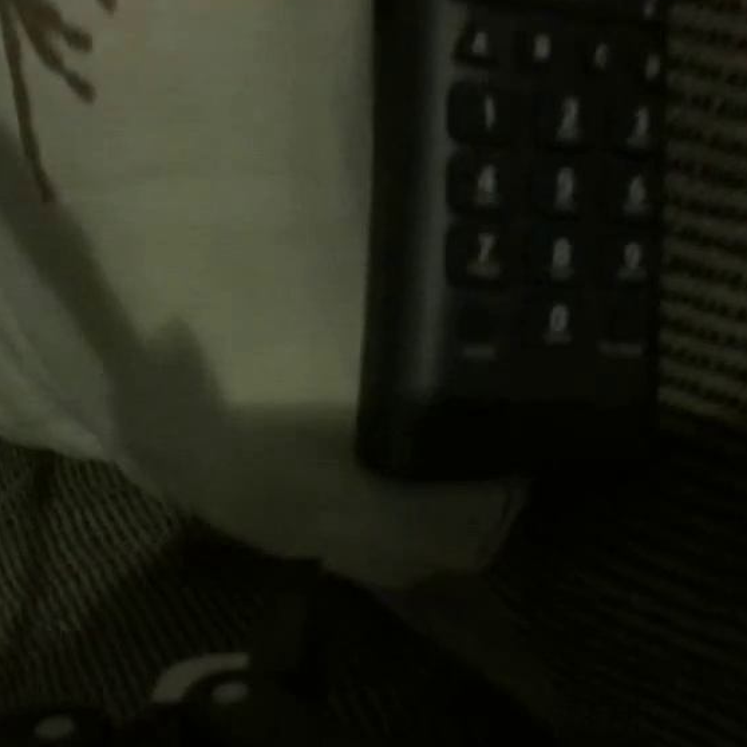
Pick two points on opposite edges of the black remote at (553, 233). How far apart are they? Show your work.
Actual size ≈ 5.0 cm
Edge pixels: (368, 226), (661, 238)
Size in the image = sqrt((661 - 368)^2 + (238 - 226)^2) = 293 px
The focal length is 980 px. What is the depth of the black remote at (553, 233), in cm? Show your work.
Distance = focal length * actual size / size in the image = 980 * 5.0 / 293 = 16.7 cm
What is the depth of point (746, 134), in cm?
16.7
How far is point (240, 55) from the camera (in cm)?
14.7
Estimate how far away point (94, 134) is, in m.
0.159
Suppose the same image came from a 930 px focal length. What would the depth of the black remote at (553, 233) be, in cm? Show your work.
Distance = focal length * actual size / size in the image = 930 * 5.0 / 293 = 15.9 cm
